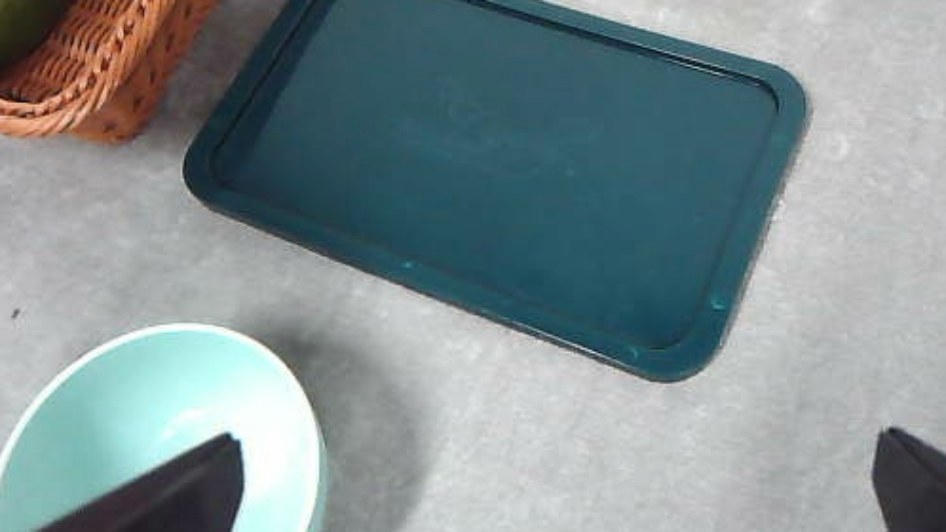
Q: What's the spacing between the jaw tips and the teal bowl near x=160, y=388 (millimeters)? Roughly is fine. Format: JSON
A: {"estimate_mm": 281}
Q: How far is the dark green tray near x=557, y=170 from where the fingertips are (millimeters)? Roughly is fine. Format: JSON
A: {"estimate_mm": 288}
